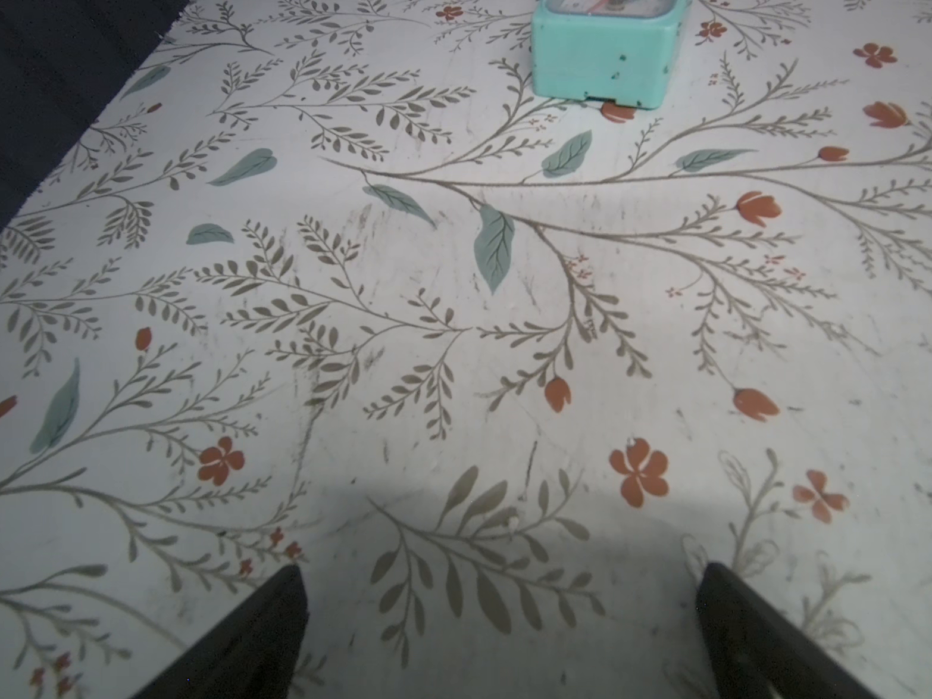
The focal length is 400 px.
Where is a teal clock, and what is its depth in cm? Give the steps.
Location: (604, 49)
Edges: (532, 55), (673, 55)
Size in the image = 673 - 532 = 141 px
Real size: about 5.8 cm
Depth = focal length * real size / size in the image = 400 * 5.8 / 141 = 16.5 cm
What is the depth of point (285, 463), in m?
0.12
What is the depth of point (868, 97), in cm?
16.8
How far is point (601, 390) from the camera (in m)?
0.12
